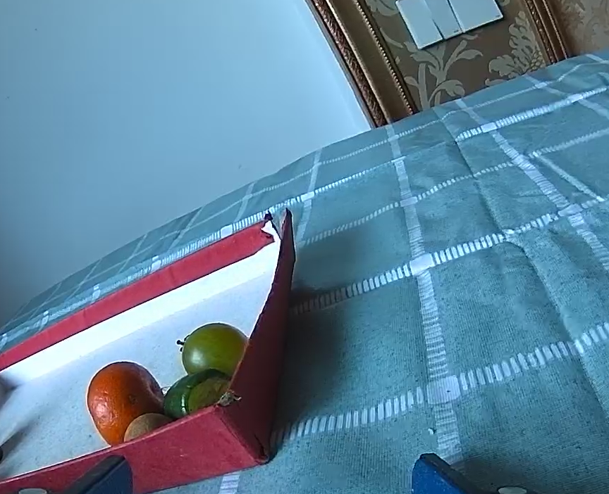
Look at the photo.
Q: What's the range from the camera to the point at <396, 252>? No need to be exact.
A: The point at <396, 252> sits about 32 centimetres away.
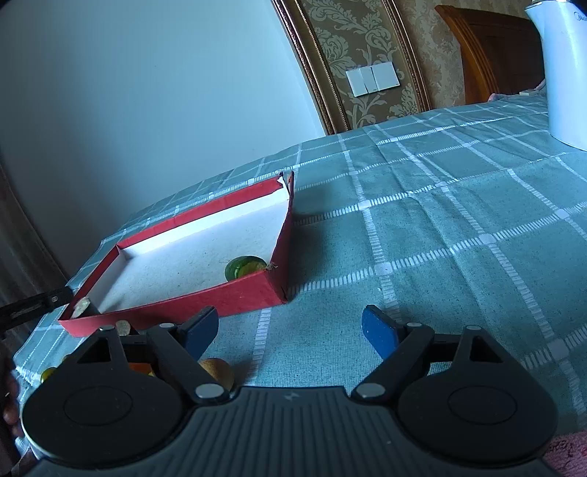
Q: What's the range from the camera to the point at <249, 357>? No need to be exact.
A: The point at <249, 357> sits about 17 centimetres away.
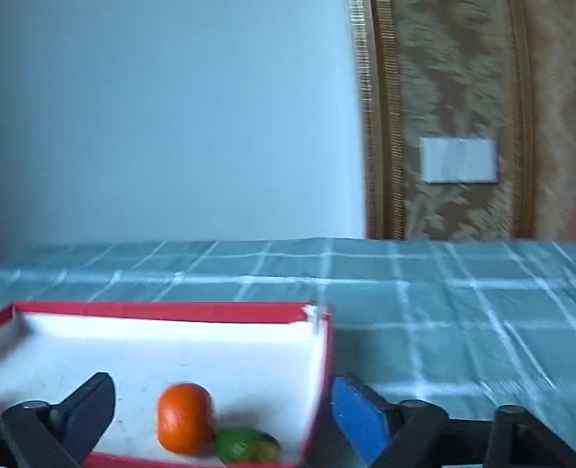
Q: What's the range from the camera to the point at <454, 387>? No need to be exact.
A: The point at <454, 387> sits about 31 centimetres away.
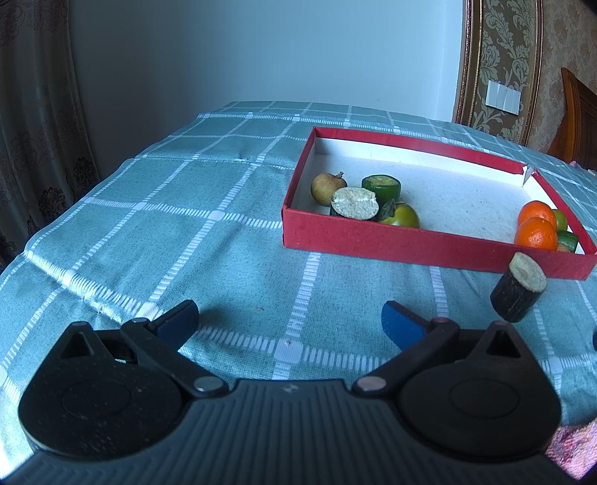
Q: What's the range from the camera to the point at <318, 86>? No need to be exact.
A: The point at <318, 86> sits about 74 centimetres away.
